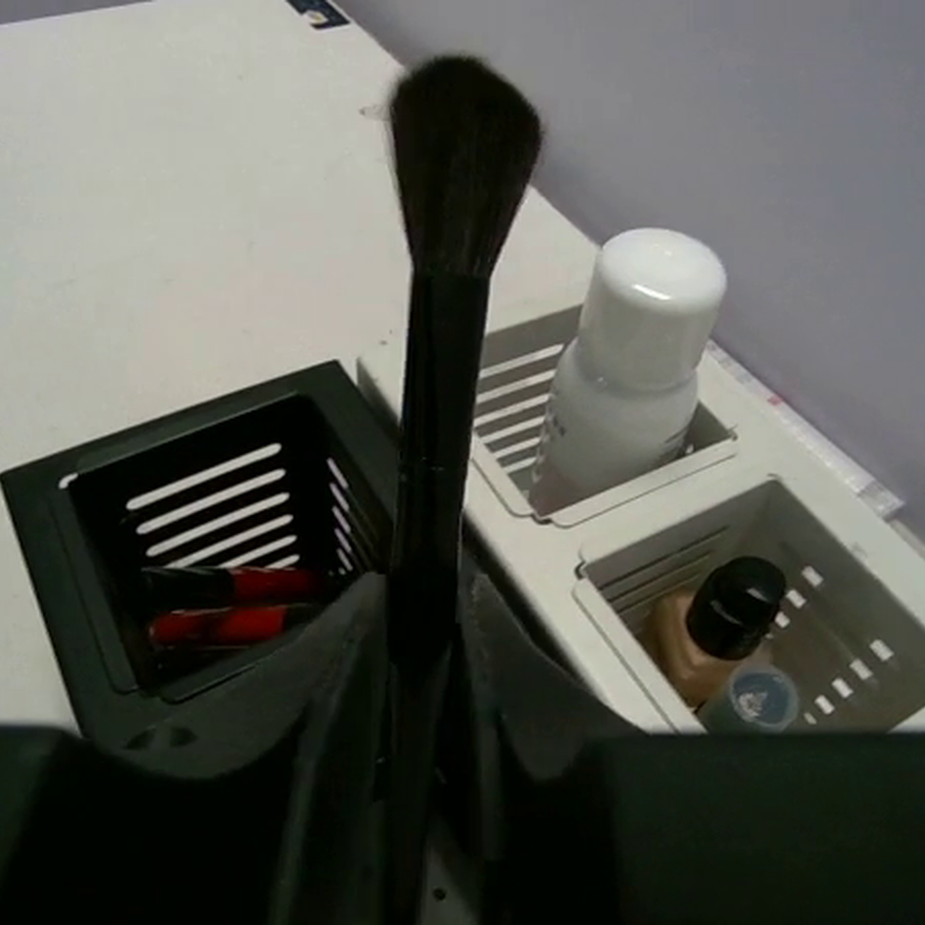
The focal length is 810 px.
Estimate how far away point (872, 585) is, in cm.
22.4
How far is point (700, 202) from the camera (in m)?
0.467
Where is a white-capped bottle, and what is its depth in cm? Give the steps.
Pixel: (632, 370)
Edge pixels: (560, 359), (696, 392)
Size in pixels = sqrt((696 - 560)^2 + (392 - 359)^2) = 140 px
Actual size ≈ 4.1 cm
Distance from the camera = focal length * actual size / size in pixels = 810 * 4.1 / 140 = 23.7 cm
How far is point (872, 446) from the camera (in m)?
0.427
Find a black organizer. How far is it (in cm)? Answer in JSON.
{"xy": [56, 524], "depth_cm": 21.6}
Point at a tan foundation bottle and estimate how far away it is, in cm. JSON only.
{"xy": [722, 616], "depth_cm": 23.2}
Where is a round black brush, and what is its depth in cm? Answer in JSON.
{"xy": [460, 142], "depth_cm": 11.7}
